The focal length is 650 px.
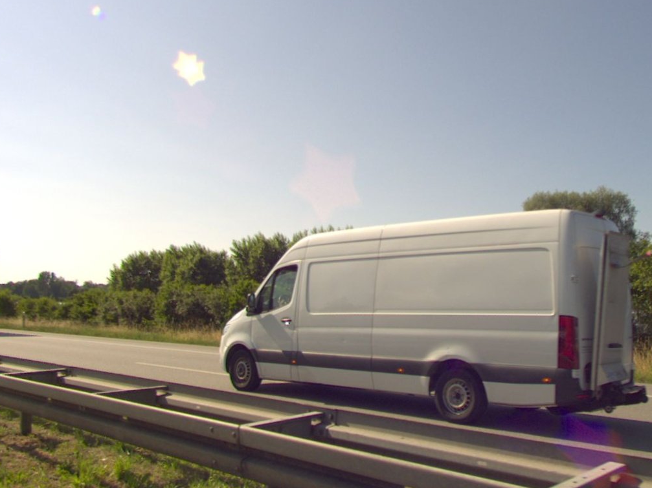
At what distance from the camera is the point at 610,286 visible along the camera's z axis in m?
6.59

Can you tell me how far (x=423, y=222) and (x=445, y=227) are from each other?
30 cm

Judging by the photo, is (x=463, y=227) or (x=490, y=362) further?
(x=463, y=227)

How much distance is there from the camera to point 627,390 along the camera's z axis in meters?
6.37

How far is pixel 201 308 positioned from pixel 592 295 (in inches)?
1537

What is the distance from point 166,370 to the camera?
14549 millimetres

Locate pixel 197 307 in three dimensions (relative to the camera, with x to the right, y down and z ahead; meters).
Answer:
(-8.68, 4.23, 44.56)

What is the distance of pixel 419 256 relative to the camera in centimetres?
842

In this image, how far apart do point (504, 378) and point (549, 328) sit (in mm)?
795

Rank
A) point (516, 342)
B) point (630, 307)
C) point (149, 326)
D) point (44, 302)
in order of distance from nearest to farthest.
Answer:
point (630, 307), point (516, 342), point (149, 326), point (44, 302)

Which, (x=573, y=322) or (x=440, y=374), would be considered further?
(x=440, y=374)

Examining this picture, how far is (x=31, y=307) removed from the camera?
6394 centimetres

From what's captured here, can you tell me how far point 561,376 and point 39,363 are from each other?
1361cm

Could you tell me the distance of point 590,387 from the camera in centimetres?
650

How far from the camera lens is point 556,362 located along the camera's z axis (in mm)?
6841

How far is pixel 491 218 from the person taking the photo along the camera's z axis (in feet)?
25.8

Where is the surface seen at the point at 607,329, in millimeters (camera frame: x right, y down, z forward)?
(2938, 869, 6509)

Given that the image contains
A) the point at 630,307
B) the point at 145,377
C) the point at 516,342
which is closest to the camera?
the point at 630,307

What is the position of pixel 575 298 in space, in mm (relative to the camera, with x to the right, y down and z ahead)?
(2710, 574, 6813)

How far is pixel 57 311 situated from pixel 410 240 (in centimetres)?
5680

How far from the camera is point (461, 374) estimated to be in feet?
25.2

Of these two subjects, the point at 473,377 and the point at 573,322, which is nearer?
the point at 573,322

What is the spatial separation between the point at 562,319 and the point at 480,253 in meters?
1.35
